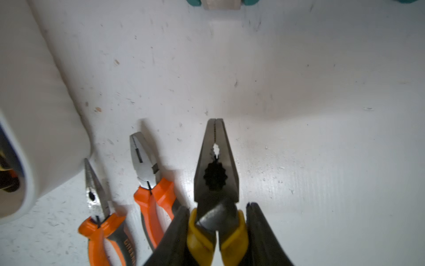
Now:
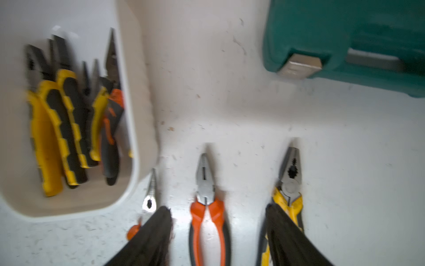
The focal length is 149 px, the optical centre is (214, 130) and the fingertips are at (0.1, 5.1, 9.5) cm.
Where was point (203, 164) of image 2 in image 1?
[135, 145]
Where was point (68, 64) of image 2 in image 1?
out of view
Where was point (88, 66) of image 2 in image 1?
out of view
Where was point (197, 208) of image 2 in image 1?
[141, 194]
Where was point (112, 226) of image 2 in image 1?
[72, 220]
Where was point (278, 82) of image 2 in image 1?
[213, 22]
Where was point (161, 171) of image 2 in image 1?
[101, 159]
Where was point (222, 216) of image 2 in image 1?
[170, 197]
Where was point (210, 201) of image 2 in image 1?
[153, 184]
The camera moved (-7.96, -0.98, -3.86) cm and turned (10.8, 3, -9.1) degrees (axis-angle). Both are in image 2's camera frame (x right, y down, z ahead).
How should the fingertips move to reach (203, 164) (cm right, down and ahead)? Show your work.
Match in image 1: (135, 145)
Lens distortion: small
Without the rotation = (135, 145) rotated by (-10.8, -3, 9.1) degrees = (118, 161)
Disparity in x = 118 - 203 = -85 px
Pixels from centre = 118 - 214 = -96 px
Depth = (focal length × move right - pixels from centre × move ahead) / disparity = (149 × (-7.96) - (-96) × (-3.86)) / (-85) = (-1186.04 - 370.56) / (-85) = -1556.6 / (-85) = 18.3 cm
Right of the camera ≈ -1.4 cm
Down from the camera ≈ 3.9 cm
From the fingertips = (right, down, depth) - fingertips = (-1.4, 3.9, 18.3) - (0.1, 5.1, 9.5) = (-1.5, -1.2, 8.8) cm
Between the fingers? no
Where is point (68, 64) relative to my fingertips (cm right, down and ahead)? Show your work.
Match in image 1: out of view, so can't triangulate
Depth ≈ 20.0 cm
Right of the camera ≈ -19.6 cm
Down from the camera ≈ -8.2 cm
From the fingertips = (right, down, depth) - fingertips = (-19.6, -8.2, 20.0) - (0.1, 5.1, 9.5) = (-19.7, -13.3, 10.5) cm
Between the fingers? no
